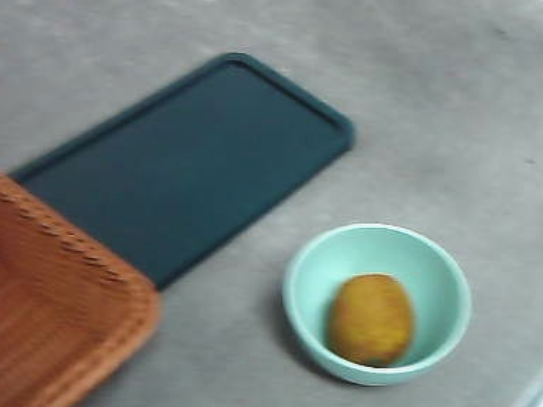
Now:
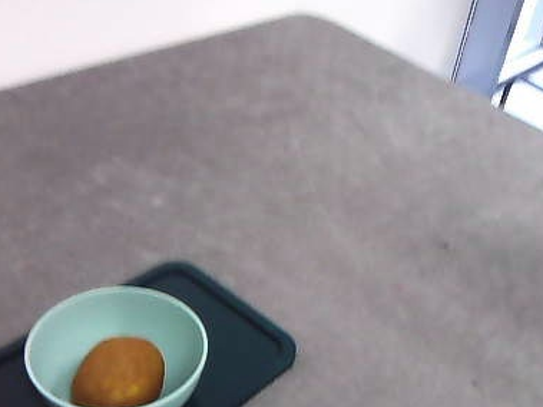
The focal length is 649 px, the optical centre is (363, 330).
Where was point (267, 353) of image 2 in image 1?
[326, 134]
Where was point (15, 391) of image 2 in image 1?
[103, 170]
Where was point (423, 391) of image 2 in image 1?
[478, 168]
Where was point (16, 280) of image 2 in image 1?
[87, 74]
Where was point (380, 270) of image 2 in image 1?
[434, 57]
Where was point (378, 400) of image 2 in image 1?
[436, 176]
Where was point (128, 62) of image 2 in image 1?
out of view
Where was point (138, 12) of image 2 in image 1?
out of view
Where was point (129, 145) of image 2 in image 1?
out of view
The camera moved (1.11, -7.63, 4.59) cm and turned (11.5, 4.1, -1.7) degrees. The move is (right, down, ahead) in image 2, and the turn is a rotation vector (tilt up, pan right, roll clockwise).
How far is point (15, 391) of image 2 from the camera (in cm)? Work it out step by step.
Same point in image 1: (103, 170)
Lens distortion: small
Corrected for the turn = (103, 170) rotated by (-11.5, -4.1, 1.7) degrees = (59, 292)
Parallax in y = 292 − 391 = -99 px
Pixels from centre = 292 − 330 = -38 px
Depth = (focal length × move down − pixels from centre × move ahead) ÷ parallax = (649 × (-7.63) − (-38) × 4.59) ÷ (-99) = (-4951.87 − (-174.42)) ÷ (-99) = -4777.45 ÷ (-99) = 48.3 cm
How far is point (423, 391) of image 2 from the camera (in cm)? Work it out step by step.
Same point in image 1: (478, 168)
Lens distortion: small
Corrected for the turn = (478, 168) rotated by (-11.5, -4.1, 1.7) degrees = (431, 305)
Parallax in y = 305 − 391 = -86 px
Pixels from centre = 305 − 330 = -25 px
Depth = (focal length × move down − pixels from centre × move ahead) ÷ parallax = (649 × (-7.63) − (-25) × 4.59) ÷ (-86) = (-4951.87 − (-114.75)) ÷ (-86) = -4837.12 ÷ (-86) = 56.2 cm
